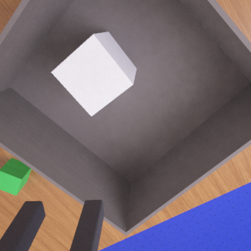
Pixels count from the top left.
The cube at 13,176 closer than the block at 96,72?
No.

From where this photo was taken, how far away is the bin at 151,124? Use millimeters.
Looks like 285 millimeters.

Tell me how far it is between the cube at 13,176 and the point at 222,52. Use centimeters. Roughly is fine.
I get 30 centimeters.

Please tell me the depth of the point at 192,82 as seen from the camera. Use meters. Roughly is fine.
The camera is 0.26 meters from the point at 192,82.

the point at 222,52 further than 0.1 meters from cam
Yes.

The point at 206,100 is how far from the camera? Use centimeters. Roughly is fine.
Roughly 27 centimeters.

